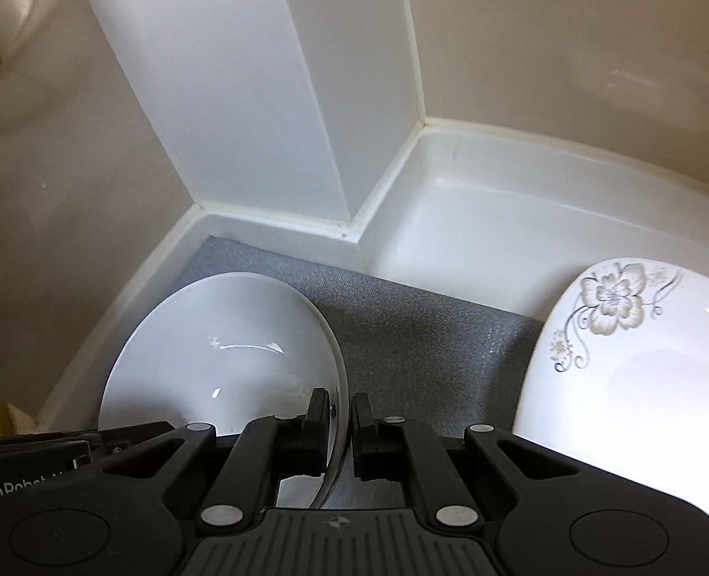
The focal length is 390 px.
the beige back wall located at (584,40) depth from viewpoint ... 21.3 centimeters
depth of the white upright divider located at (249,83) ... 20.4 centimeters
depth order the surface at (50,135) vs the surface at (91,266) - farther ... The surface at (91,266)
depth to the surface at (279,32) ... 17.1 centimeters
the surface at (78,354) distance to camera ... 25.1 centimeters
